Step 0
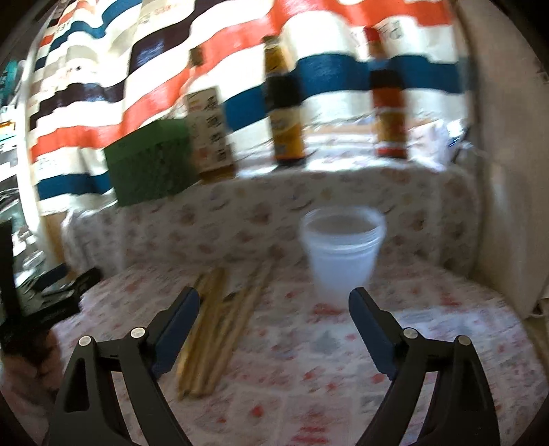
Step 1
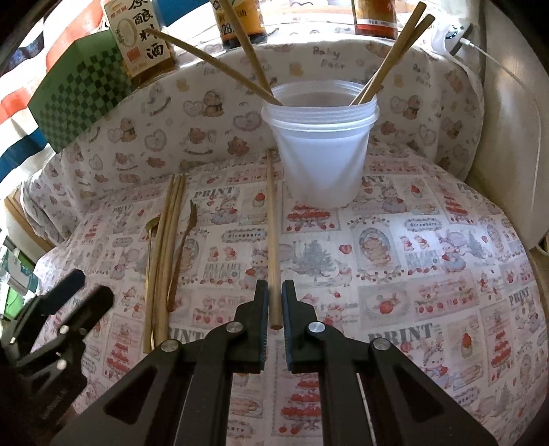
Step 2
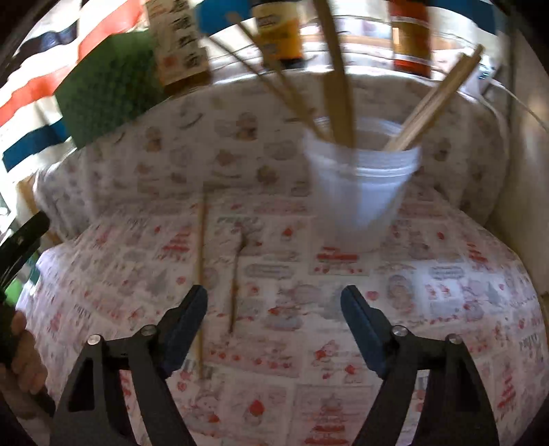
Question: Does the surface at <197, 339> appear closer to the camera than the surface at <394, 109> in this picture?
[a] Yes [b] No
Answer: [a] Yes

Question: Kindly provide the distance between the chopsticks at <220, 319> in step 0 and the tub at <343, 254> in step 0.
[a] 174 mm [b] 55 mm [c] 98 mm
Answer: [a] 174 mm

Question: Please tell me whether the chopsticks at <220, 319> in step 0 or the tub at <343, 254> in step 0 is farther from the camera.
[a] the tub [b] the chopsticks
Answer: [b] the chopsticks

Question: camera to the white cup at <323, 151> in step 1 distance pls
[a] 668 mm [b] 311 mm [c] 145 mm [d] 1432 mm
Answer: [c] 145 mm

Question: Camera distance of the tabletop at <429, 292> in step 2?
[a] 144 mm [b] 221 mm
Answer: [a] 144 mm

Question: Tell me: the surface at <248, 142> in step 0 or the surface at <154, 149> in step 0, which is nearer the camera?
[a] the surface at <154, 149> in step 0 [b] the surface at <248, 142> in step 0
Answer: [a] the surface at <154, 149> in step 0

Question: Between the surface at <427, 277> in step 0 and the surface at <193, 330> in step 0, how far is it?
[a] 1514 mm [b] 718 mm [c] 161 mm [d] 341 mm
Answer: [d] 341 mm

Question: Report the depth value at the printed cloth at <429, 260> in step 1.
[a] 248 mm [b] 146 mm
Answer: [b] 146 mm

